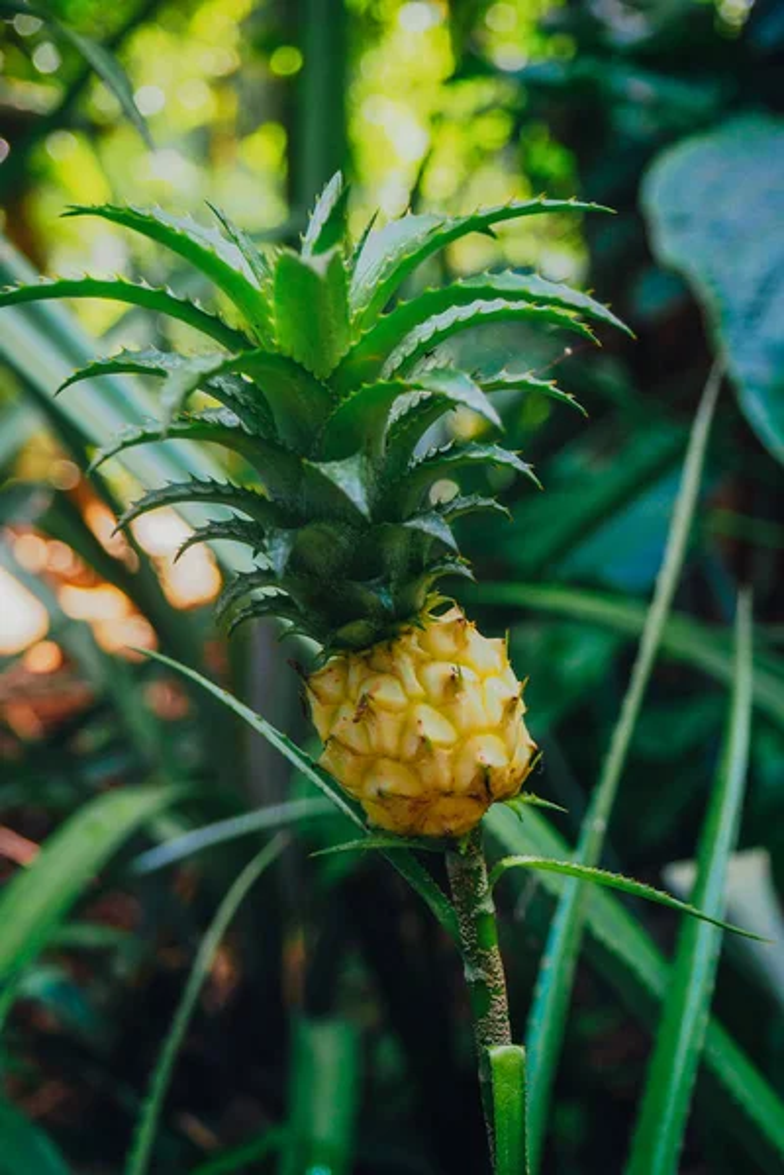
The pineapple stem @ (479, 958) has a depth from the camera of 0.443 m.
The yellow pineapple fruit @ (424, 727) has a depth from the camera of 0.437 m.
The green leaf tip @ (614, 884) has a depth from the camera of 0.428 m.
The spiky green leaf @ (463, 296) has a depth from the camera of 0.427 m.
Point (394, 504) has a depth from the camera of 0.462 m.
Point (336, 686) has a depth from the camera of 0.461 m.
